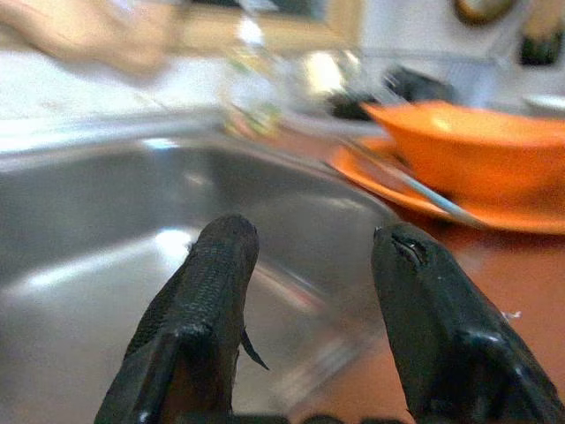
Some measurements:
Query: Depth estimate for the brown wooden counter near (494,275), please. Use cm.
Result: 20.1 centimeters
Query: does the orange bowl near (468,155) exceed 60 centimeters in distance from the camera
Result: no
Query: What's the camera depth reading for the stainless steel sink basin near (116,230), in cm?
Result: 46.1 centimeters
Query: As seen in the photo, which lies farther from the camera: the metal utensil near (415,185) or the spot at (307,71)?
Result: the spot at (307,71)
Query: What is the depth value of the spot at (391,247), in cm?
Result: 8.6 centimeters
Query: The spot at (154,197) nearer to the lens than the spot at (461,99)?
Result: yes
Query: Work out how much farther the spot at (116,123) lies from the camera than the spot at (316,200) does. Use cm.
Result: 12.6 centimeters
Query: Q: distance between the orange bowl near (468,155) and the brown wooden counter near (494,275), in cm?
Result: 8.8 centimeters
